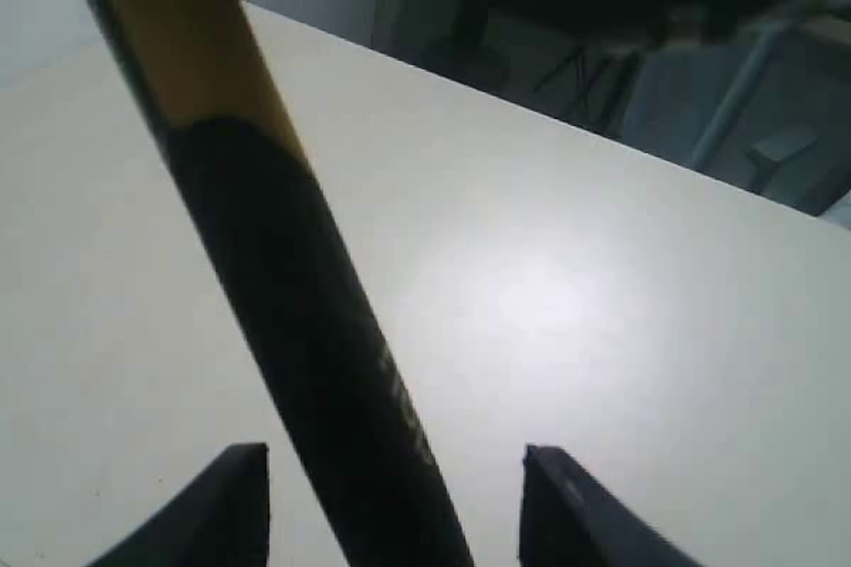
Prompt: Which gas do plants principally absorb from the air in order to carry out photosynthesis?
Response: Plants principally absorb carbon dioxide from the air for photosynthesis.

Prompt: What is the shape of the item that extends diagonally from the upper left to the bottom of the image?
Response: Long, straight and narrow

Prompt: how far is the hand from the point at pixel (328, 369) at the finger tips
Answer in mm.
Response: 42

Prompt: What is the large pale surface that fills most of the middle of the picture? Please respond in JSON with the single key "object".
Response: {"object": "tabletop"}

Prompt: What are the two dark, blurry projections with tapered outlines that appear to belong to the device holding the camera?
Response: Gripper fingers

